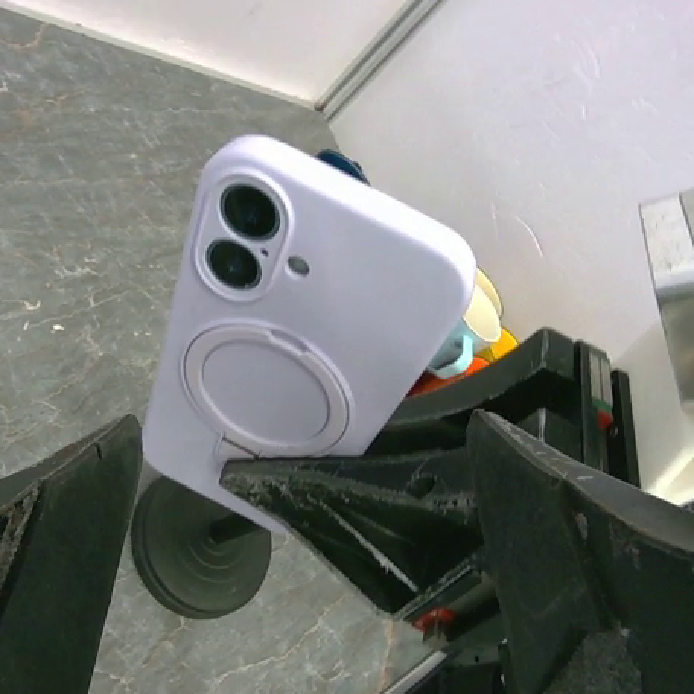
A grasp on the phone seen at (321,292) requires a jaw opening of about 7.3 centimeters.
